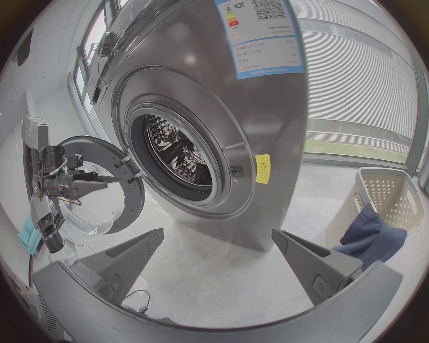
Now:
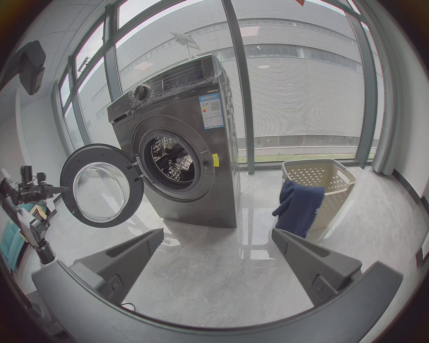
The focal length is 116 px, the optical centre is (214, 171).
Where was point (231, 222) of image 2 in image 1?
[263, 247]
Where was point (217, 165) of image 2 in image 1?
[265, 180]
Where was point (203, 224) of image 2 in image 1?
[224, 239]
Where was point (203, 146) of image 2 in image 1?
[233, 132]
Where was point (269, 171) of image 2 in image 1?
[316, 167]
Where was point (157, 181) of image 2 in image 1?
[160, 180]
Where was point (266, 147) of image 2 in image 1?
[315, 133]
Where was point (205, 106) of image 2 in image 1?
[235, 12]
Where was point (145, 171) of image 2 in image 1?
[141, 168]
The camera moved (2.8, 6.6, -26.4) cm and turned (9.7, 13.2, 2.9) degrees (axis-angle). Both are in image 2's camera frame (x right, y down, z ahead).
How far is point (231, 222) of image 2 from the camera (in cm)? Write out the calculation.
In image 1: (263, 247)
Lens distortion: too large to triangulate
Depth by eye ≈ 63.7 cm
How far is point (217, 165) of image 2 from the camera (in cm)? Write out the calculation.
In image 1: (265, 180)
Lens distortion: small
Corrected for the turn = (265, 180) rotated by (-9.7, -13.2, -2.9) degrees = (237, 197)
Parallax in y = 197 − 165 = 32 px
Pixels from centre = 197 − 171 = 26 px
Depth = (focal length × move down − pixels from centre × move ahead) / parallax = (116 × 6.6 − 26 × (-26.4)) / 32 = (765.6 − (-686.4)) / 32 = 1452 / 32 = 45.4 cm
